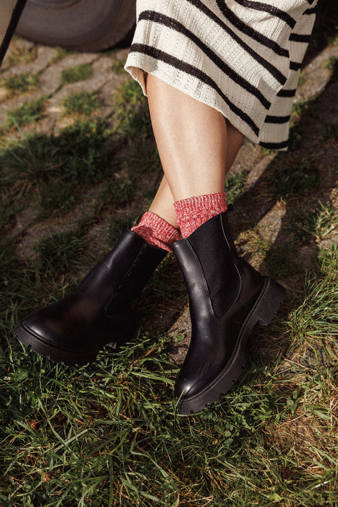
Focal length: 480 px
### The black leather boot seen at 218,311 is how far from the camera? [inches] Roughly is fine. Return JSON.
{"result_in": 25}

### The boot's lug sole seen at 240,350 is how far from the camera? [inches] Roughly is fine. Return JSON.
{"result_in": 25}

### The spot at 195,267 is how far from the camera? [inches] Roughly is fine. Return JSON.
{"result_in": 25}

